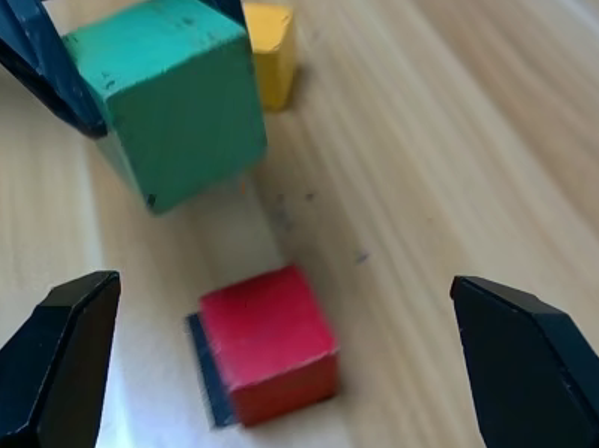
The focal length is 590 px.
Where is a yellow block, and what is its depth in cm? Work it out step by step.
Position in the image: (271, 50)
Edges: (267, 4), (286, 106)
Size in the image = sqrt((286 - 267)**2 + (106 - 4)**2) = 104 px
Real size ~ 5.6 cm
Depth = focal length * real size / size in the image = 590 * 5.6 / 104 = 31.8 cm
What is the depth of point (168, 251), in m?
0.281
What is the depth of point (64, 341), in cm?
9.5
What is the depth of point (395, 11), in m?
0.372
